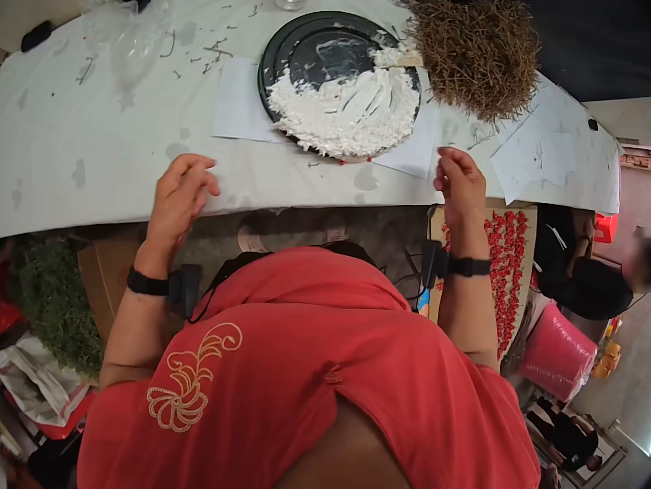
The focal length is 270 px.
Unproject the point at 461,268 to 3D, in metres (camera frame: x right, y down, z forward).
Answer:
(0.188, 0.032, 0.335)

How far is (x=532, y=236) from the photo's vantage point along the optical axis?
88.5 cm

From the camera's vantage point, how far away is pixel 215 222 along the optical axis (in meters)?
1.136

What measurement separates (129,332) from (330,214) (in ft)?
3.317

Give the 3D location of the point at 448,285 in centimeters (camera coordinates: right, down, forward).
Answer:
(17.9, 5.9, 35.7)

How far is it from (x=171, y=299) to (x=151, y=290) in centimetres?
2.8

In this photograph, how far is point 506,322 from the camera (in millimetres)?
960

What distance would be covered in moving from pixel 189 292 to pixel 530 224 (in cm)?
118.8

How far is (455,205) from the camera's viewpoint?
0.341m

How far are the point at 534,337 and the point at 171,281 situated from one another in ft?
8.837

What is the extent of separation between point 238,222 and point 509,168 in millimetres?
1084

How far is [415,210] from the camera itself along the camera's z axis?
1.291m

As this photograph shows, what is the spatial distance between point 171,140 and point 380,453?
1.576ft

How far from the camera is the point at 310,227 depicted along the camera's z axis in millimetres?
1187

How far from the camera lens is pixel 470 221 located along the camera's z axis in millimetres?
324

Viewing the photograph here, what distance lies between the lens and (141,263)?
0.867ft

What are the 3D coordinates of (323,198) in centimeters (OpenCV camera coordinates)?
(-0.3, -7.8, 45.3)

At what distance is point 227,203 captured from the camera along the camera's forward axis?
41.4 cm
